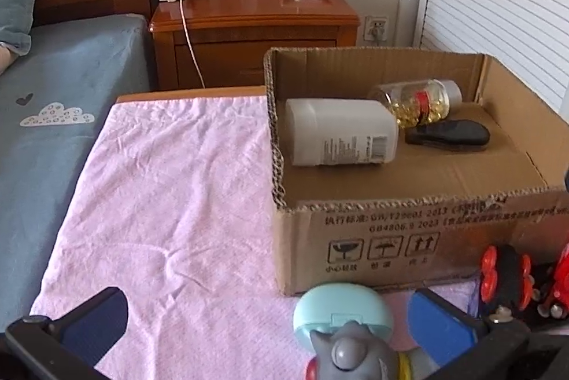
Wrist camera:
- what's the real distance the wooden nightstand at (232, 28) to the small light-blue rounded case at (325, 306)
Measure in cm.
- Approximately 78.8 centimetres.
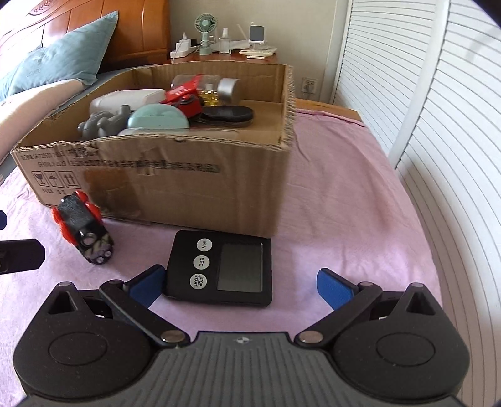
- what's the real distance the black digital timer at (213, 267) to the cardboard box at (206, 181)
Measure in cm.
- Approximately 5.5 centimetres.
